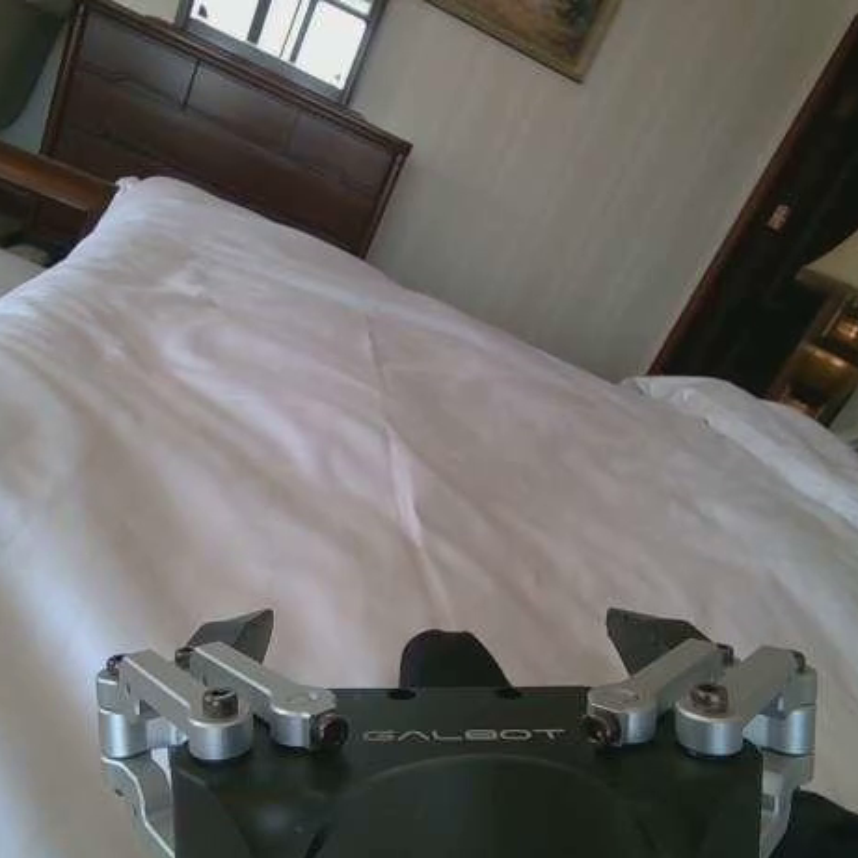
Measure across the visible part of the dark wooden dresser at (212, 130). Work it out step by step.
Real span: about 113.3 cm
Endpoints: (60, 71), (388, 198)
Span in pixels = sqrt((388 - 60)^2 + (198 - 71)^2) = 352 px
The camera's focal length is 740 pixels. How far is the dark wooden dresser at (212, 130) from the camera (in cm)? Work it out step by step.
Distance = focal length * real span / span in pixels = 740 * 113.3 / 352 = 238.2 cm
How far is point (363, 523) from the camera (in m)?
0.413
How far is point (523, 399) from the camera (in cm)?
82.6
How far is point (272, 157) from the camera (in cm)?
252.5
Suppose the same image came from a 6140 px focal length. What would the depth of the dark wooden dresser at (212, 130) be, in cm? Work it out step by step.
Distance = focal length * real span / span in pixels = 6140 * 113.3 / 352 = 1976.3 cm
